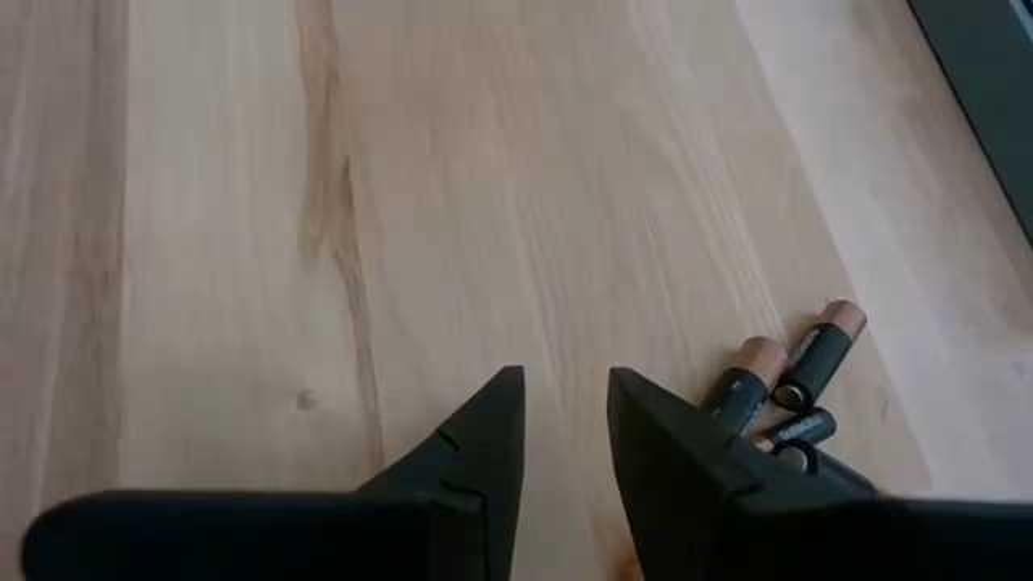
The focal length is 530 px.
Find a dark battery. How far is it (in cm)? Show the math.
Pixel: (827, 344)
Opposite edges: (801, 344), (836, 367)
Size in pixels = √((836 - 801)² + (367 - 344)²) = 42 px
True size ≈ 1.3 cm
Depth = focal length × true size / size in pixels = 530 × 1.3 / 42 = 16.4 cm
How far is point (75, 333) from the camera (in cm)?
9.6
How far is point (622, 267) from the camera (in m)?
0.158
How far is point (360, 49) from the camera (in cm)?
14.6
